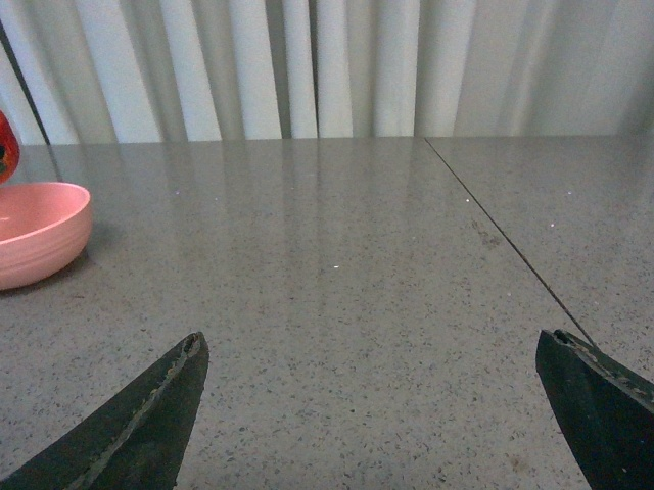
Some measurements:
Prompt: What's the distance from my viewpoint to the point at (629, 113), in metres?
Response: Around 0.732 m.

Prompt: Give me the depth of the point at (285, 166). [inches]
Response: 23.3 in, roughly.

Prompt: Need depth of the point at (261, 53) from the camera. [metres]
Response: Around 0.639 m.

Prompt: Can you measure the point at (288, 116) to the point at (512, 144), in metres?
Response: Straight line: 0.387 m.

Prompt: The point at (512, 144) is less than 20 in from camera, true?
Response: no

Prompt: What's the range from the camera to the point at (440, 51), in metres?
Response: 0.664 m from the camera.

